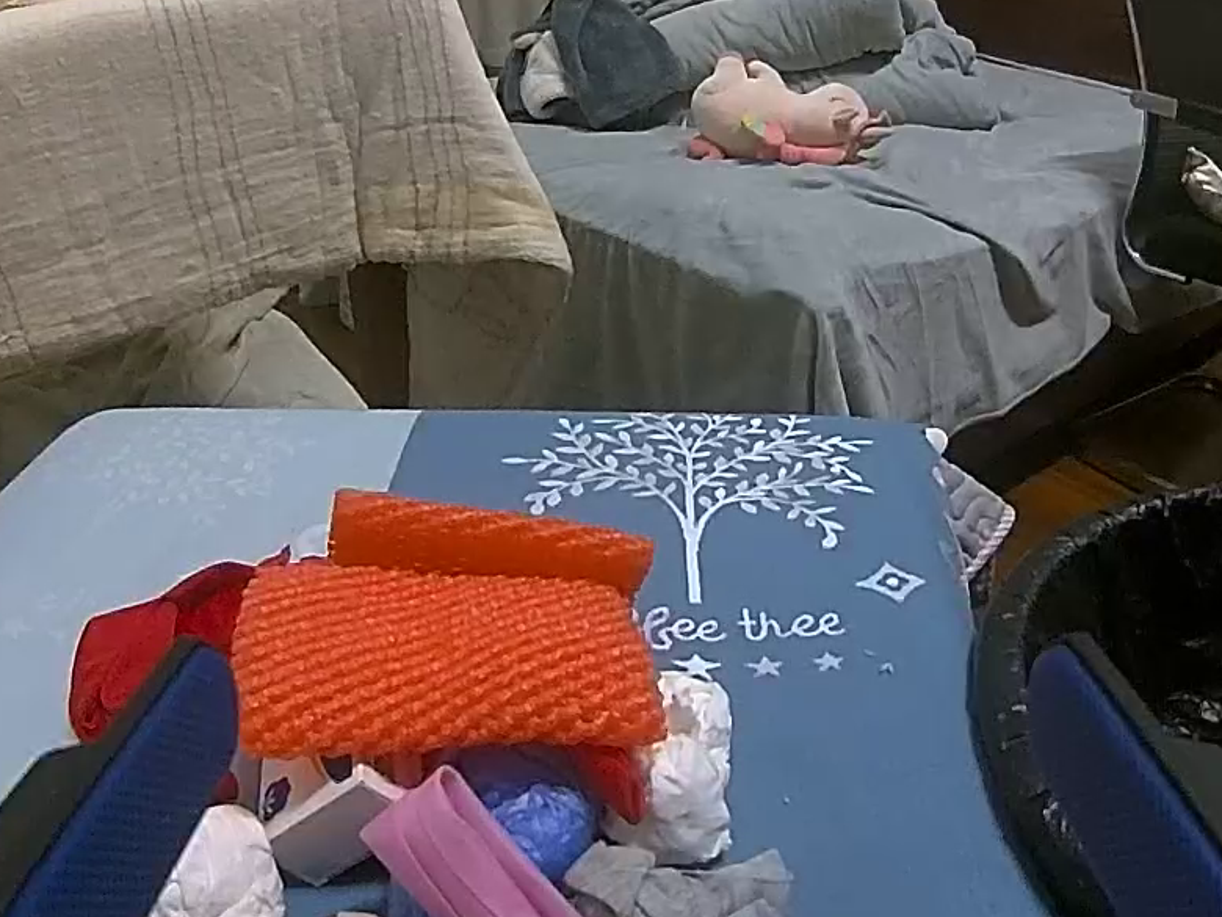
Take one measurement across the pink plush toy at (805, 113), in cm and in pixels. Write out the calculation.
Physical size ≈ 29.1 cm
Edge pixels: (693, 105), (880, 119)
Apparent size = √((880 − 693)² + (119 − 105)²) = 188 px
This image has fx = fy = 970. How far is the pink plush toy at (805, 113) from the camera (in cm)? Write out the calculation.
Distance = focal length × physical size ÷ apparent size = 970 × 29.1 ÷ 188 = 150.1 cm
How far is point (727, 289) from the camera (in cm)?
107.6
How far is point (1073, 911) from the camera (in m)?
0.269
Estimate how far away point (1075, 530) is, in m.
0.455
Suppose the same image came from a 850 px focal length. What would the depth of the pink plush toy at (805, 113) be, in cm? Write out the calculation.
Distance = focal length × physical size ÷ apparent size = 850 × 29.1 ÷ 188 = 131.6 cm
